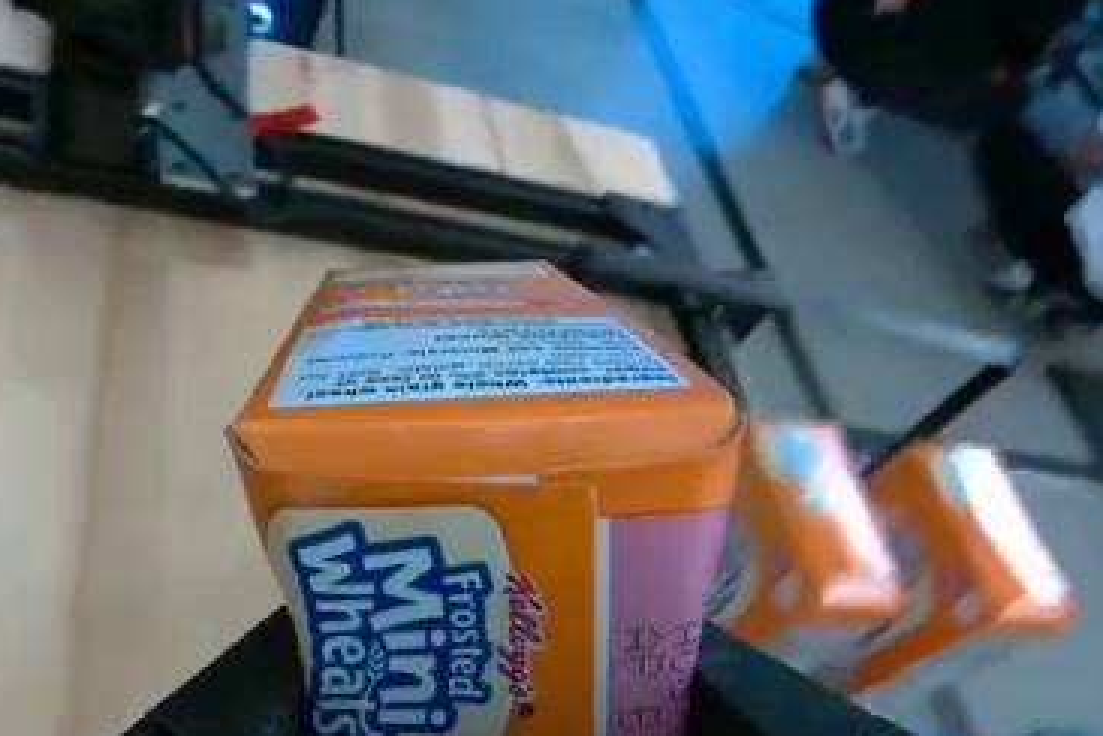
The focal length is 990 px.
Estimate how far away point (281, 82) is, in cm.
61.5
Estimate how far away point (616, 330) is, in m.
0.10
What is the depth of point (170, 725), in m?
0.07
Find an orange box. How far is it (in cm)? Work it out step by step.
Position in the image: (971, 556)
Endpoints: (883, 469), (971, 668)
Apparent size = √((971 − 883)² + (668 − 469)²) = 218 px
Real size ≈ 7.8 cm
Depth = focal length × real size / apparent size = 990 × 7.8 / 218 = 35.4 cm
